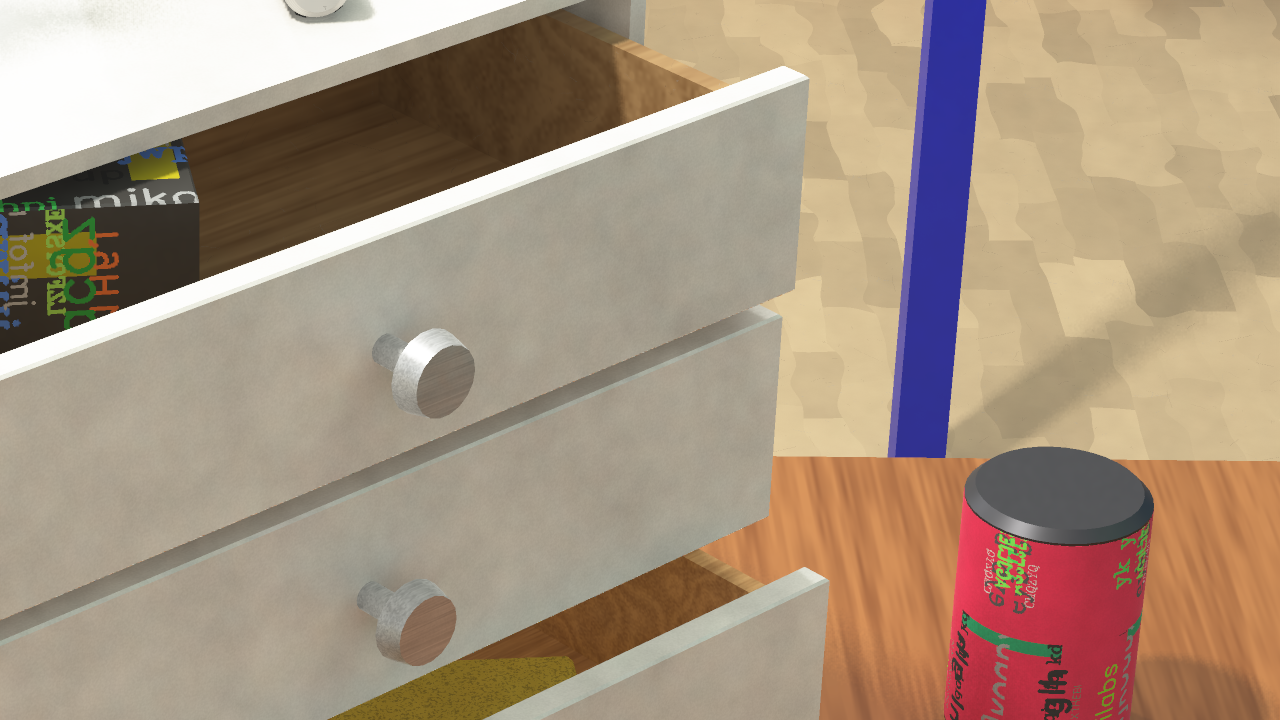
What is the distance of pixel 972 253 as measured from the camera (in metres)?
3.651

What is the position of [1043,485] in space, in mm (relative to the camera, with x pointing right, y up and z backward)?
(157, -49, -1729)

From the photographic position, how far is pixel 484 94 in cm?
156.3

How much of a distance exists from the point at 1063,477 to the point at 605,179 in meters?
0.392

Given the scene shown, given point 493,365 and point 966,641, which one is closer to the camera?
point 493,365

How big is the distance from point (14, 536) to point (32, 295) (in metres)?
0.121

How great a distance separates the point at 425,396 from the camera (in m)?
1.334

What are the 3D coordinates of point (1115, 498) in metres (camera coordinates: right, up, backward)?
(0.185, -0.054, -1.722)

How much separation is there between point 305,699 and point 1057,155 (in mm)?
2492

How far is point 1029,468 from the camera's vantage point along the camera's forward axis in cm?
174.0

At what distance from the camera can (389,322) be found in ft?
4.439

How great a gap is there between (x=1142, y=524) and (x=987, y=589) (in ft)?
0.213

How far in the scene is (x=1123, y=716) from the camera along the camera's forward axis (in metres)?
1.755

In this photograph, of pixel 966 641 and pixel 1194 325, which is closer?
pixel 966 641

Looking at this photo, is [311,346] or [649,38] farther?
[649,38]

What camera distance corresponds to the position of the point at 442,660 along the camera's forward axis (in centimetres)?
143.8

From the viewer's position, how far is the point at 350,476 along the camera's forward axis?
1.388 m

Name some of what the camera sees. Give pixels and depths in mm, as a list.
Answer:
- can (1048,588): 1706 mm
